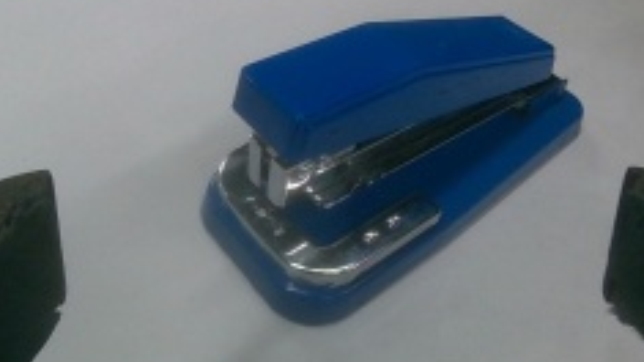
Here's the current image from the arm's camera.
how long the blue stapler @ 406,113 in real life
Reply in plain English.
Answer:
The maximum extent of the blue stapler @ 406,113 is roughly 11 cm.
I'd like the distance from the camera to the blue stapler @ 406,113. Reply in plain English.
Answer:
The camera is separated from the blue stapler @ 406,113 by 15 cm.
